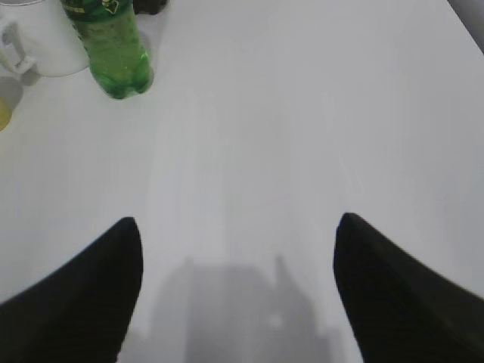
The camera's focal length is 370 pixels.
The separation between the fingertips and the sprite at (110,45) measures twenty-seven centimetres.
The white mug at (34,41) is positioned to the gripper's left.
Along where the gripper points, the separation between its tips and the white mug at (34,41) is twenty-eight centimetres.
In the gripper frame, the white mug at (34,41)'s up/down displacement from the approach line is three centimetres up.
